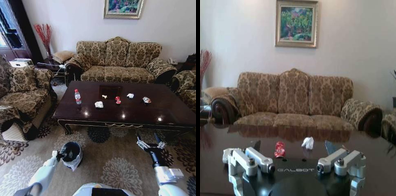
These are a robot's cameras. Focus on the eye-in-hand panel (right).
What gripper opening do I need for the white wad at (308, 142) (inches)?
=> 2.7 inches
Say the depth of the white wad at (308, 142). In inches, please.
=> 36.2 inches
